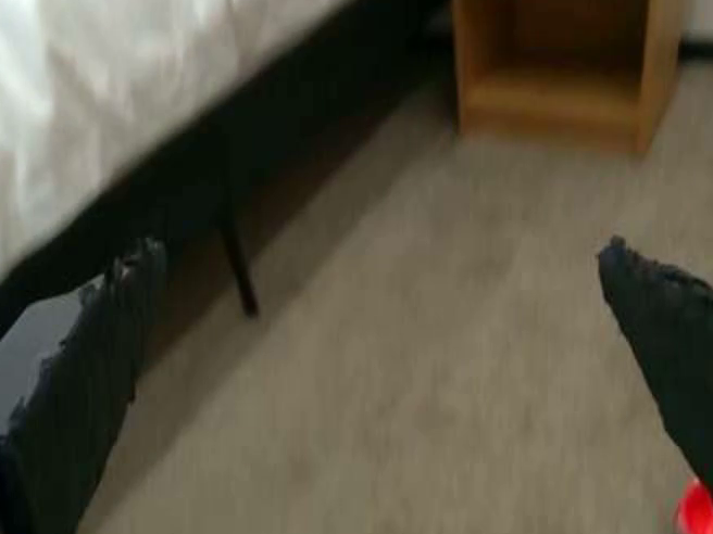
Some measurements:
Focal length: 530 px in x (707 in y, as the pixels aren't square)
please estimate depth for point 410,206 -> Roughly 104.1 centimeters from the viewpoint.
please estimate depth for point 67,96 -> Roughly 57.0 centimeters from the viewpoint.
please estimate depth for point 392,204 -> Roughly 105.8 centimeters from the viewpoint.
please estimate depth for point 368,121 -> Roughly 132.2 centimeters from the viewpoint.
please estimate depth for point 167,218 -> Roughly 79.2 centimeters from the viewpoint.
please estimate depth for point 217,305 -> Roughly 96.1 centimeters from the viewpoint.
